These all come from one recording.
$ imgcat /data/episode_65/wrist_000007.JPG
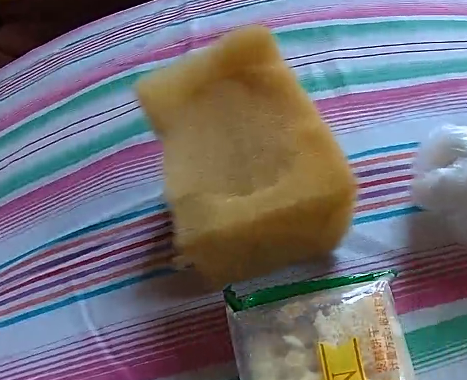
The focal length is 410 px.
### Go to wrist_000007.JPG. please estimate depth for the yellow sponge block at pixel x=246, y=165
122 mm

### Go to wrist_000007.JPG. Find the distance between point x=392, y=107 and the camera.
179 mm

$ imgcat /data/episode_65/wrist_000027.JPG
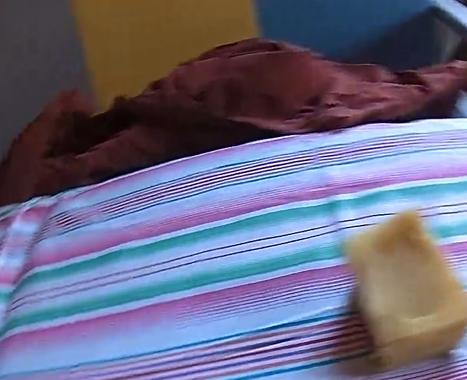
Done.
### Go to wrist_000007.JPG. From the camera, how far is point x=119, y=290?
153 mm

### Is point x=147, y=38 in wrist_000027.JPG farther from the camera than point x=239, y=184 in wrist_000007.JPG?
Yes

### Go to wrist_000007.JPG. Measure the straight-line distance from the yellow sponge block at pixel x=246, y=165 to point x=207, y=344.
60 mm

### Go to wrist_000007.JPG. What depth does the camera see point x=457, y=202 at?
117 mm

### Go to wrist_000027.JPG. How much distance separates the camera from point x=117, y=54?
860 mm

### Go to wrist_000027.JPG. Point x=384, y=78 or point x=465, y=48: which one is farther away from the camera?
Point x=465, y=48

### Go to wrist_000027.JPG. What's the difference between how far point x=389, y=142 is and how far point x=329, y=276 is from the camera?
98 mm

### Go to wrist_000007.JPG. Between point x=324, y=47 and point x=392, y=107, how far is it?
59 mm

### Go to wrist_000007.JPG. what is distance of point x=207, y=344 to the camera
131 mm

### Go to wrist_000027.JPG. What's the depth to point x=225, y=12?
806 mm

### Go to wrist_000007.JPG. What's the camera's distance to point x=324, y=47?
215 mm

